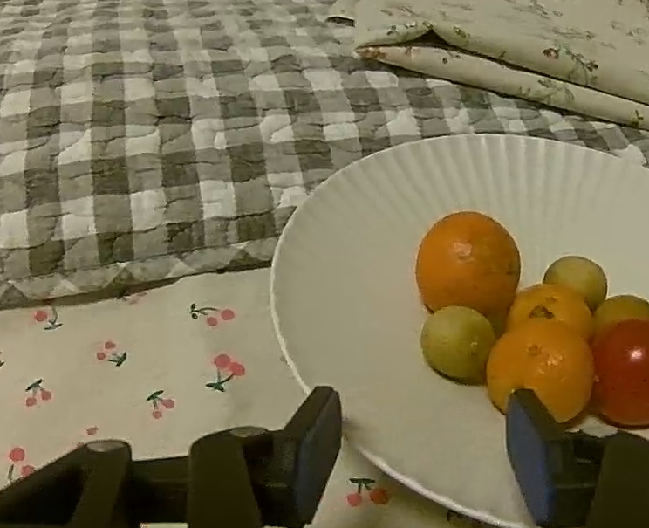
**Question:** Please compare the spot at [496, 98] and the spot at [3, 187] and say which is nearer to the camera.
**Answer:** the spot at [3, 187]

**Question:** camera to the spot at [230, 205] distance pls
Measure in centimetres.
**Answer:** 27.6 centimetres

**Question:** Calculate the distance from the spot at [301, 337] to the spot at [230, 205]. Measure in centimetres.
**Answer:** 9.2 centimetres

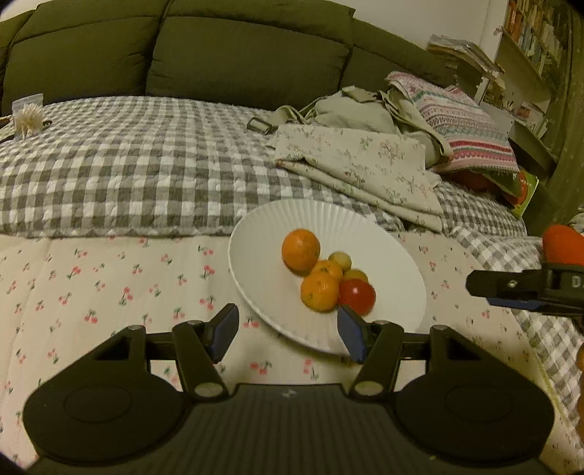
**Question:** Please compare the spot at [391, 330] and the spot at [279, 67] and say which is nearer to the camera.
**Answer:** the spot at [391, 330]

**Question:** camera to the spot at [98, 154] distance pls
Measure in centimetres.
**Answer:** 27.0 centimetres

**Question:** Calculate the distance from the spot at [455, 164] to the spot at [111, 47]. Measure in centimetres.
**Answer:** 94.7 centimetres

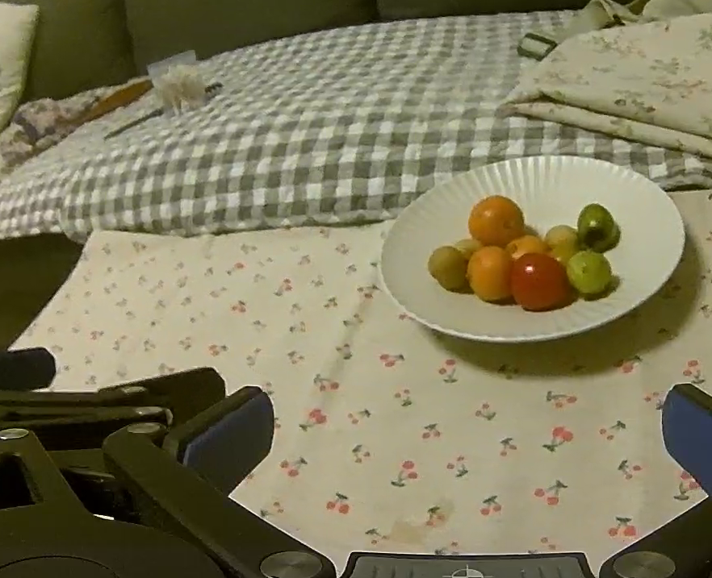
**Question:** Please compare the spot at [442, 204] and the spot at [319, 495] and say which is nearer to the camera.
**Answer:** the spot at [319, 495]

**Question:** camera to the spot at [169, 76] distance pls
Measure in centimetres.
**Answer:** 77.0 centimetres

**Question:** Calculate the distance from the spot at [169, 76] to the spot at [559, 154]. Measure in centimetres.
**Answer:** 55.3 centimetres

